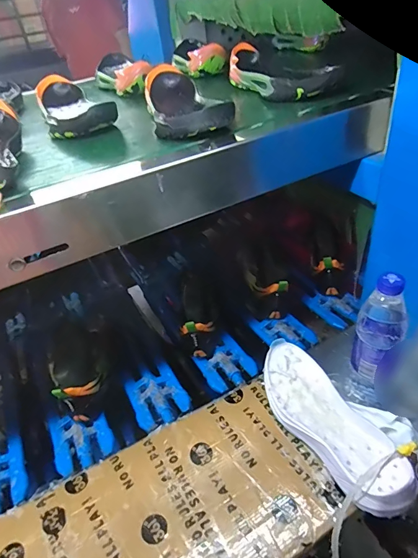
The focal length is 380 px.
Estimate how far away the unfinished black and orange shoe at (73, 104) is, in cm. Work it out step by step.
Edges: (38, 106), (117, 107)
True size across the view: about 13.4 cm
Size in the image = sqrt((117 - 38)^2 + (107 - 106)^2) = 79 px
Distance = focal length * true size / size in the image = 380 * 13.4 / 79 = 64.5 cm
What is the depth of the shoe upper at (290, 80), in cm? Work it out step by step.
Edges: (229, 58), (336, 85)
True size across the view: about 18.9 cm
Size in the image = sqrt((336 - 229)^2 + (85 - 58)^2) = 110 px
Distance = focal length * true size / size in the image = 380 * 18.9 / 110 = 65.3 cm
